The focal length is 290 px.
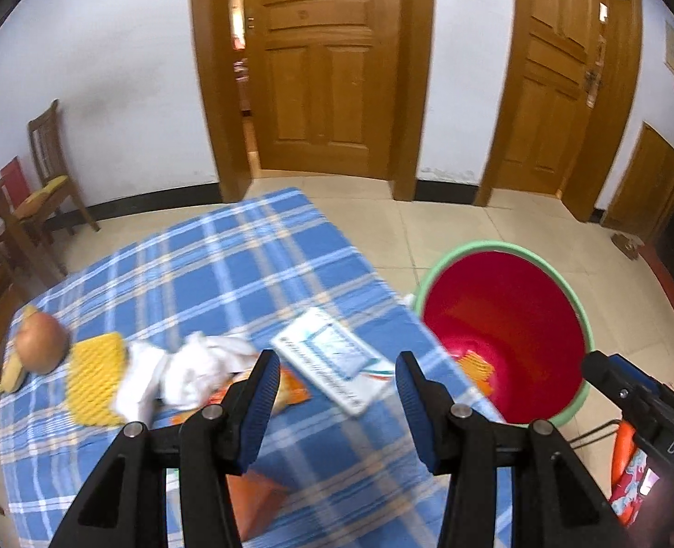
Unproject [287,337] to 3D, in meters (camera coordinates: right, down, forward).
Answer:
(-0.039, 0.050, 0.219)

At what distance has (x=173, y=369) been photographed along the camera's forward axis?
172 millimetres

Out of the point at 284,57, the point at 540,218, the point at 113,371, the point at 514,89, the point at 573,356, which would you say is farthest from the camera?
the point at 540,218

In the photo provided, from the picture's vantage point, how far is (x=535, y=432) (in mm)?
58

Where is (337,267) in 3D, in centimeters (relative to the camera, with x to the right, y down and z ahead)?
(0.0, -0.7, 30.1)

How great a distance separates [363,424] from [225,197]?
1.435 meters

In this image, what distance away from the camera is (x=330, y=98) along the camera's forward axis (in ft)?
4.148

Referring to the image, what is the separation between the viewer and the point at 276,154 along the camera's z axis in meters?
1.544

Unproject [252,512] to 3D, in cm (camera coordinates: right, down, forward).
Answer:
(-4.5, 12.4, 10.5)

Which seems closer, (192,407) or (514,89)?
(192,407)

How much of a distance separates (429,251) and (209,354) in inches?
42.76

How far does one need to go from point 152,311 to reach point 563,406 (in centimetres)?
46.1

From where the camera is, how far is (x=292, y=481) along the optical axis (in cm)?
15.7

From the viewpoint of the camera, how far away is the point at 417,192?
4.464ft

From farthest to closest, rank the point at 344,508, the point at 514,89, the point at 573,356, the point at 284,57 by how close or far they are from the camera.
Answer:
the point at 284,57 → the point at 514,89 → the point at 573,356 → the point at 344,508

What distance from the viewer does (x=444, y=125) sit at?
1092 millimetres

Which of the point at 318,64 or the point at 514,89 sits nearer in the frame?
the point at 514,89

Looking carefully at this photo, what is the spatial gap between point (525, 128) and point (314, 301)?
173.6cm

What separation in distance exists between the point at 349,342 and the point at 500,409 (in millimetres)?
375

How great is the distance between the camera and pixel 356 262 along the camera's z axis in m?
0.306

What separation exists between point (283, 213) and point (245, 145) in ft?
4.167

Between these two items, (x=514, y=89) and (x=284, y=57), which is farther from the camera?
(x=284, y=57)

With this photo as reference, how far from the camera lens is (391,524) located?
0.134 m
